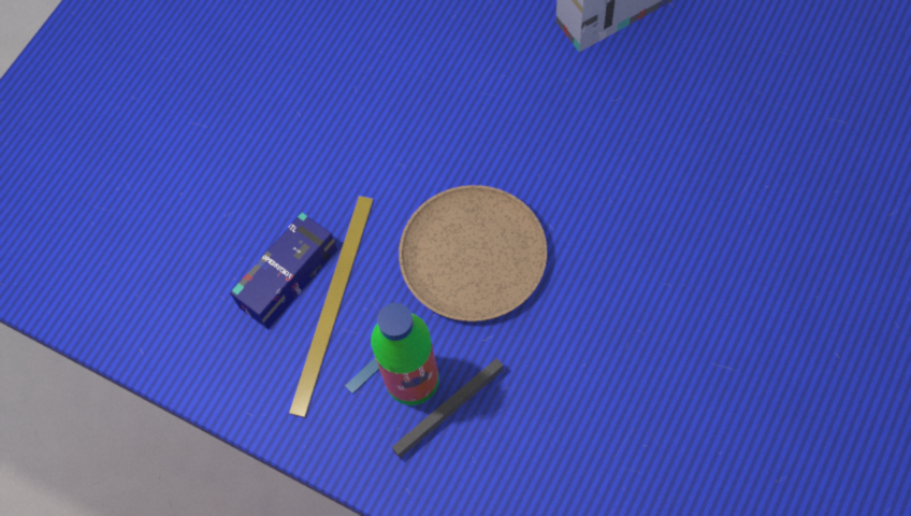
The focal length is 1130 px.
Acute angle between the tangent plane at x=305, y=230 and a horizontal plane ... 0 degrees
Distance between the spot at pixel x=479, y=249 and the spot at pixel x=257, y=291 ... 23cm
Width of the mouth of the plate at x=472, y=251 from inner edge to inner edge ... 15cm
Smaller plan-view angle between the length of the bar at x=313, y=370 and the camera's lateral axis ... 76 degrees
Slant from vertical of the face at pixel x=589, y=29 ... 0 degrees
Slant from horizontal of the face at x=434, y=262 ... 0 degrees
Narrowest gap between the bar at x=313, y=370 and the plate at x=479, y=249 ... 4cm
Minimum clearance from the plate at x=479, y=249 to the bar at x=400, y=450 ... 4cm
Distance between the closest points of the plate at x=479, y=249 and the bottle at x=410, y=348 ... 4cm
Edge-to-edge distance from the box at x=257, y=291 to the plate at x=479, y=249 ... 7cm
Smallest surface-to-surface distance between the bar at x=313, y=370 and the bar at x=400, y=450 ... 9cm
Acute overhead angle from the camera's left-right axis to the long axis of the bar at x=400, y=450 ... 41 degrees
